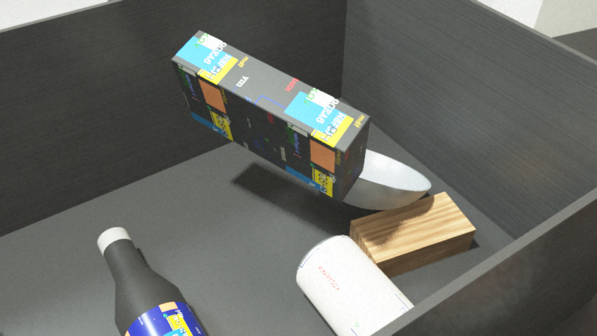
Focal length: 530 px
nearer the camera? the spot at (491, 197) or the bottle near (144, 293)
bottle near (144, 293)
How far is the box near (274, 115) from where the picture was taken? (Unit: cm) A rough figure will do.
42
Depth to the block near (413, 234), please. (Unit: cm) A rough figure will do.
52
distance the box near (274, 115) and the spot at (491, 197)
(Unit: cm) A rough figure will do.
28
